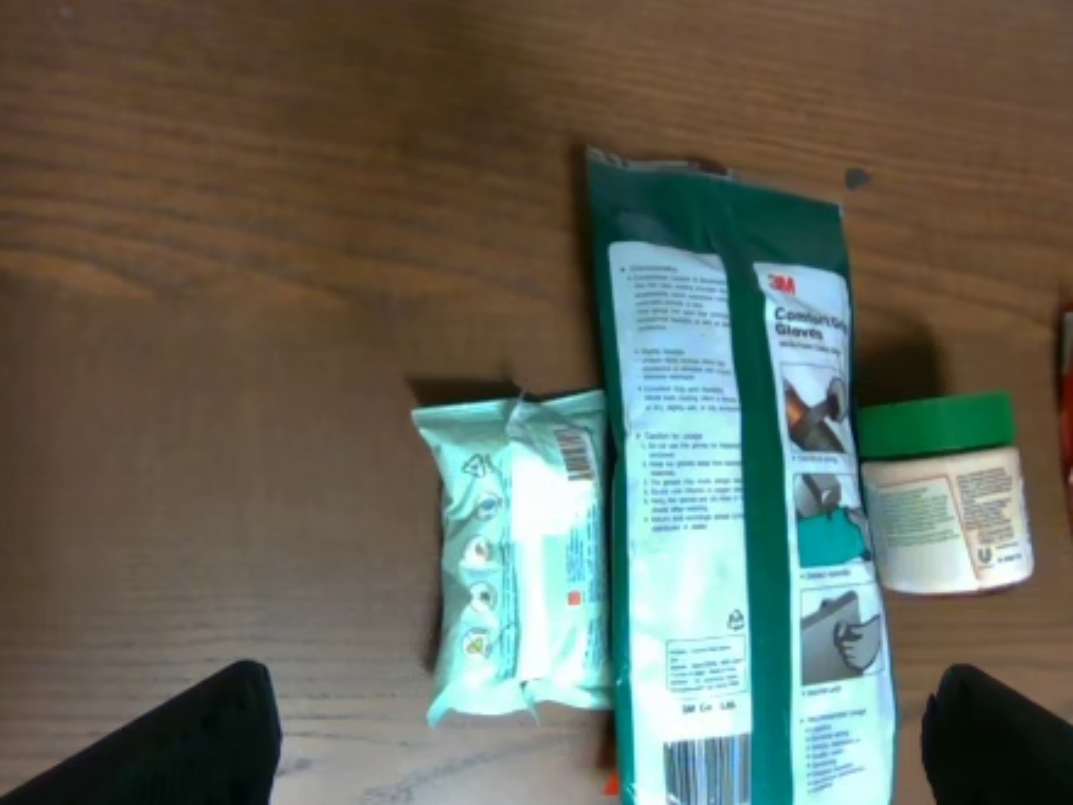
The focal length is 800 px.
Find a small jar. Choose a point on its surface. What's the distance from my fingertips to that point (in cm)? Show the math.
Where the fingertips would meet: pixel (588, 708), depth ≈ 9.5 cm
Small jar: pixel (940, 454), depth ≈ 32.6 cm
Ahead = object depth − fingertip depth = 32.6 − 9.5 = 23.1 cm
Right of the fingertips ≈ 14.2 cm
Down from the fingertips ≈ -2.3 cm
Distance = √(ahead² + right² + down²) = √(23.1² + 14.2² + (-2.3)²) = 27.2 cm
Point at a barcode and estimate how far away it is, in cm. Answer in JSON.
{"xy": [705, 764], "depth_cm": 29.4}
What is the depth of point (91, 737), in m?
0.286
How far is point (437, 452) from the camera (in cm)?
30.4
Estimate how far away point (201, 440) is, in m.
0.302
